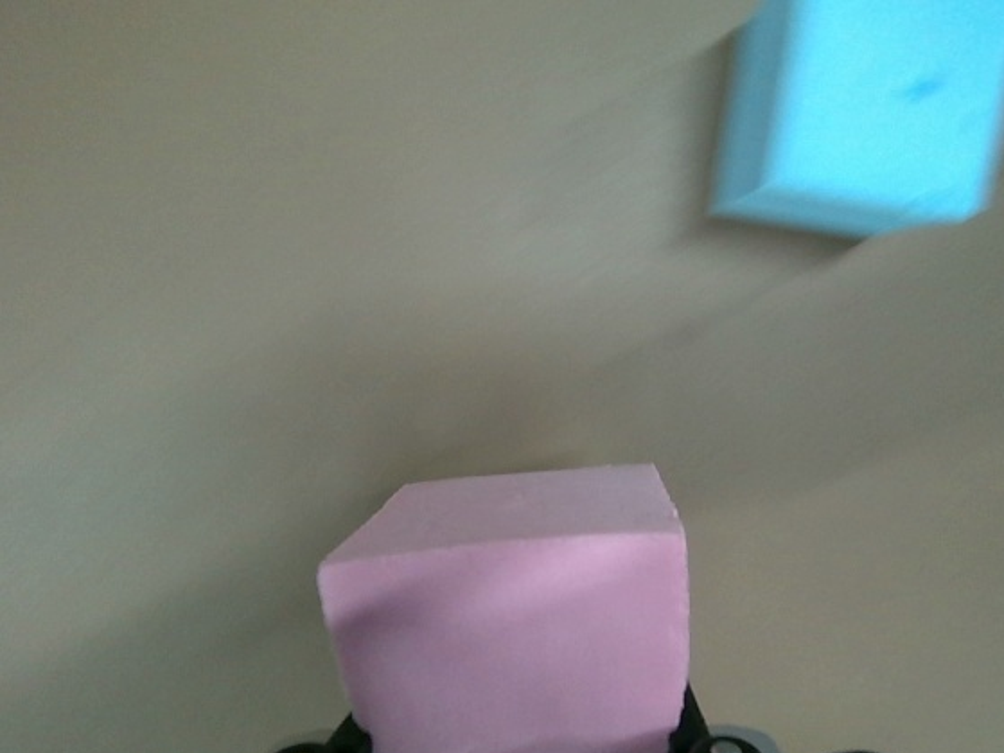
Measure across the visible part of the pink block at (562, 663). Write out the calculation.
True size ≈ 5.9 cm
Edge pixels: (344, 678), (687, 656)
Apparent size = √((687 − 344)² + (678 − 656)²) = 344 px
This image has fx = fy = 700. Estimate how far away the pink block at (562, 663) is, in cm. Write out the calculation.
Depth = focal length × true size / apparent size = 700 × 5.9 / 344 = 12.0 cm
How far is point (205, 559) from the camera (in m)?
0.246
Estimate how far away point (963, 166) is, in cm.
18.7
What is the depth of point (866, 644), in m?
0.273
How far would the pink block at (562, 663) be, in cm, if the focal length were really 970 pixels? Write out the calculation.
Depth = focal length × true size / apparent size = 970 × 5.9 / 344 = 16.6 cm
